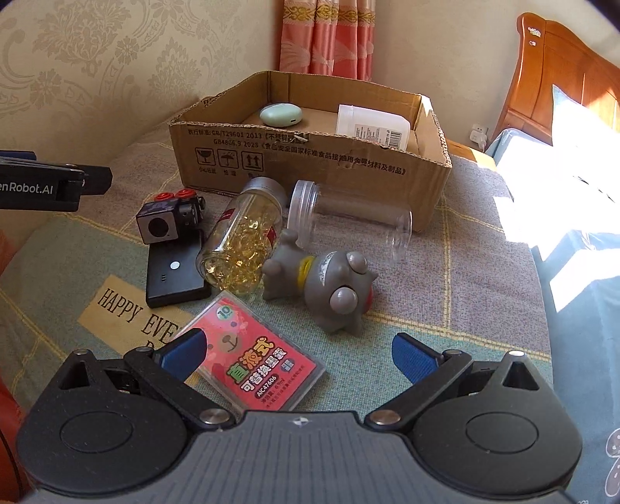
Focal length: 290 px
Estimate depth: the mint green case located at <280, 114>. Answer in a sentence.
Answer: The distance between the lens and the mint green case located at <280, 114> is 0.339 m.
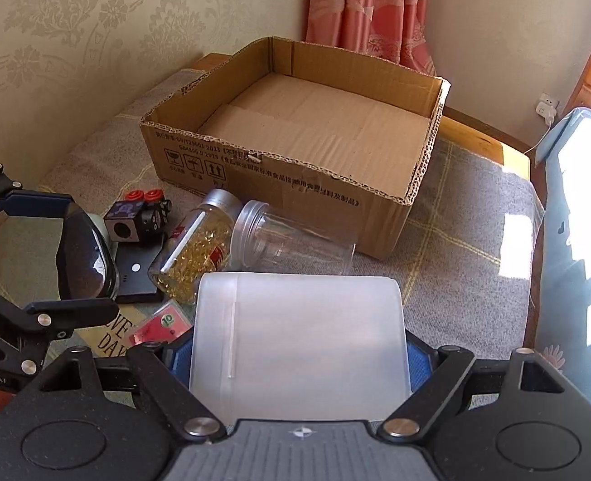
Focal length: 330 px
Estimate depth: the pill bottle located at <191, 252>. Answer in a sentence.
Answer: The distance between the lens and the pill bottle located at <191, 252> is 0.251 m.
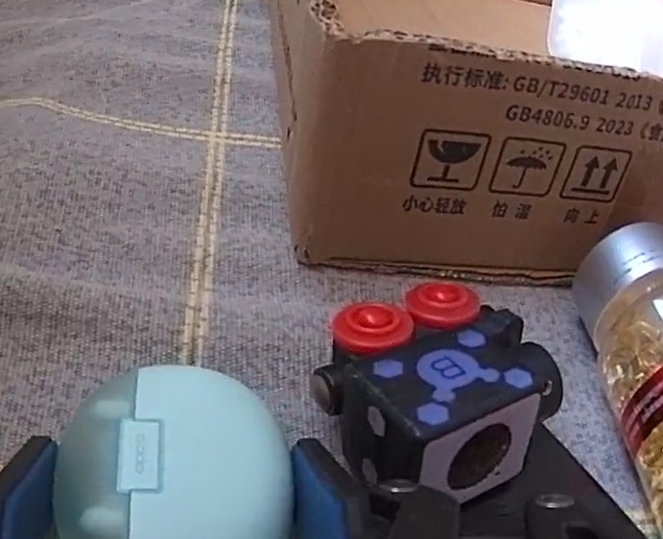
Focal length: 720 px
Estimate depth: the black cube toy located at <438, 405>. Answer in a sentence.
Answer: The distance between the lens and the black cube toy located at <438, 405> is 0.143 m.
